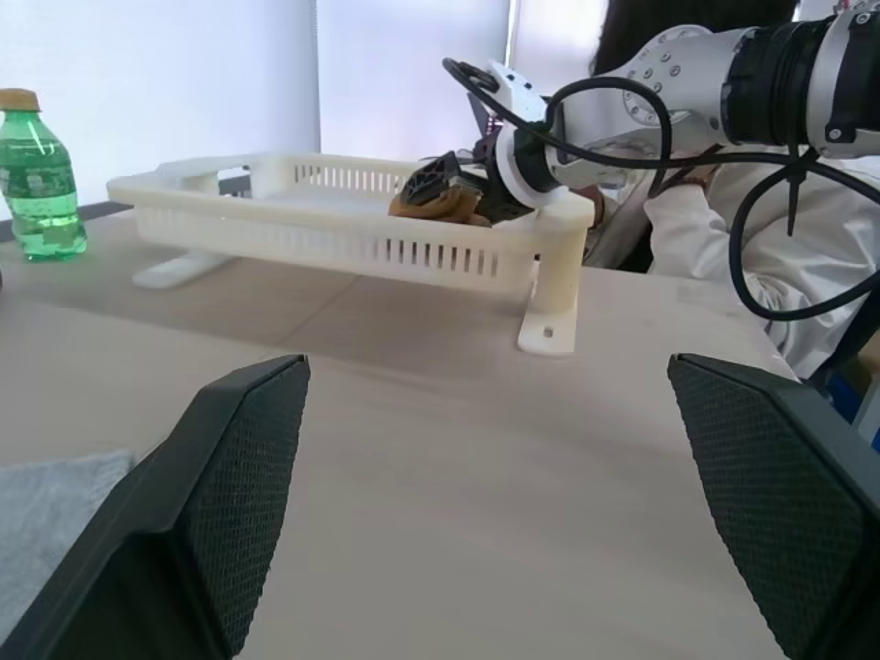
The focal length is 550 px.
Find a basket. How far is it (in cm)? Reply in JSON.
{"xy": [316, 213], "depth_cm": 36.8}
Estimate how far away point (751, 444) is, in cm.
7.7
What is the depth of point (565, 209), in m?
0.398
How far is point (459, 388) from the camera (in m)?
0.365
